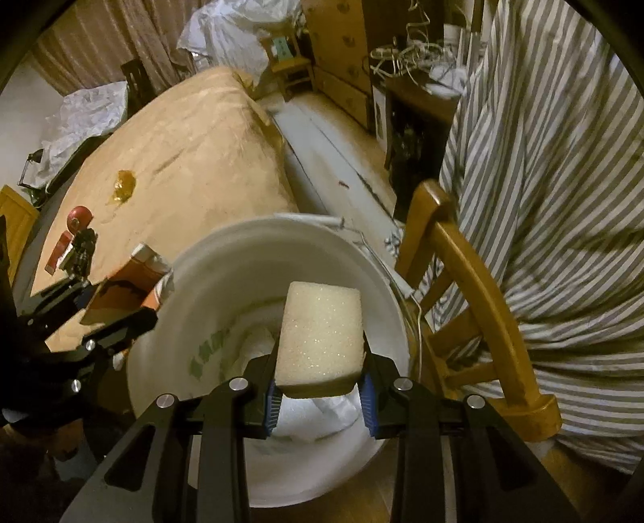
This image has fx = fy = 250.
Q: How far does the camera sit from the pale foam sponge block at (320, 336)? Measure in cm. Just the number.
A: 9.4
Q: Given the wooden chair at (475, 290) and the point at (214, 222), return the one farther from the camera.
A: point at (214, 222)
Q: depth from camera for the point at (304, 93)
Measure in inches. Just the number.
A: 59.3
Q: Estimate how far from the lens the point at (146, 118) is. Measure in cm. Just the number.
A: 72.0
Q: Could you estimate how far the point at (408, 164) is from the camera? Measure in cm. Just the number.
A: 64.7
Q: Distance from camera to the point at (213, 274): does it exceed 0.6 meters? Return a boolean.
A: false
